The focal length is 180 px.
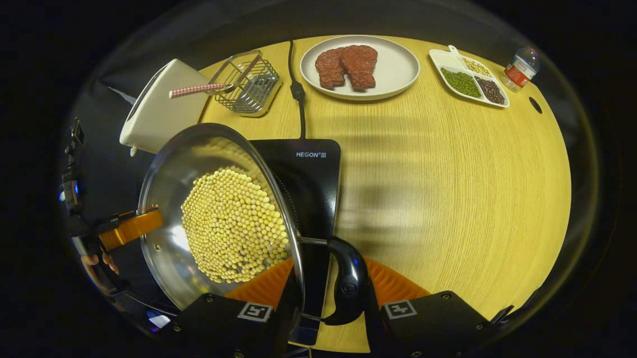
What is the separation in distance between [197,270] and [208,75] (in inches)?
21.95

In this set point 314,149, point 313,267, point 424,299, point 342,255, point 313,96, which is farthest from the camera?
point 313,96

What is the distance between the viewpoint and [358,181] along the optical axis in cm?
23.3

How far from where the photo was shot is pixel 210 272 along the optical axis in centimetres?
19.2

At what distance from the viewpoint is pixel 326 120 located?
0.854ft

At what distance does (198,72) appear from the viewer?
0.264 m

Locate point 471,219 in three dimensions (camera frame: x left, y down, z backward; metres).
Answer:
(-0.214, 0.062, -0.179)

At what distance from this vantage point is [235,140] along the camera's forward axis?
0.423ft

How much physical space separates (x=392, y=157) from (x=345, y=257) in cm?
18.0

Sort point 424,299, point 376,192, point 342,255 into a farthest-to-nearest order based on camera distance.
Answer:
point 376,192 > point 342,255 > point 424,299

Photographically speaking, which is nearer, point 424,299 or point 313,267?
point 424,299

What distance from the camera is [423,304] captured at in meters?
0.054

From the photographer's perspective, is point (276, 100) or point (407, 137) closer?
point (407, 137)

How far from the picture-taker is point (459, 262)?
17.0cm

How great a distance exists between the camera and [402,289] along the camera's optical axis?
77mm

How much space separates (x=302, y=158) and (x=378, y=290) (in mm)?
156

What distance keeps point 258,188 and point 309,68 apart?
0.843 feet

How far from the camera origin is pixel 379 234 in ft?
0.697

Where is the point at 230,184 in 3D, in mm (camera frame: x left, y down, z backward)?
(104, 6, -195)

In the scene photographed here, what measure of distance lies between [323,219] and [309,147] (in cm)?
8.8

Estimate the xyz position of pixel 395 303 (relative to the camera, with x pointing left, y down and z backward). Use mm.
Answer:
(-36, 66, -60)

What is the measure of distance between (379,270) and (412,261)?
130 millimetres
